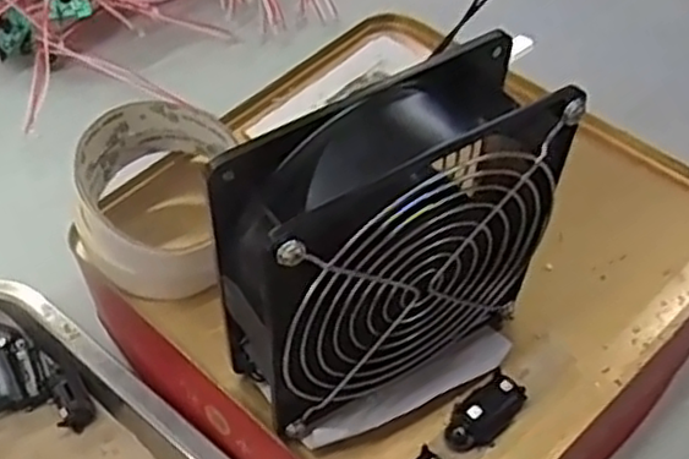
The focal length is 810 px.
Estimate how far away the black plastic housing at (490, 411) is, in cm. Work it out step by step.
Endpoints: (514, 380), (450, 449)
Real size: about 3.7 cm
Size in the image = sqrt((514 - 450)^2 + (449 - 380)^2) = 94 px
Depth = focal length * real size / size in the image = 810 * 3.7 / 94 = 31.9 cm
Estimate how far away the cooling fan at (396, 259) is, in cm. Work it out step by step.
Endpoints: (222, 309), (586, 103)
Real size: about 15.3 cm
Size in the image = sqrt((586 - 222)^2 + (309 - 103)^2) = 418 px
Depth = focal length * real size / size in the image = 810 * 15.3 / 418 = 29.6 cm
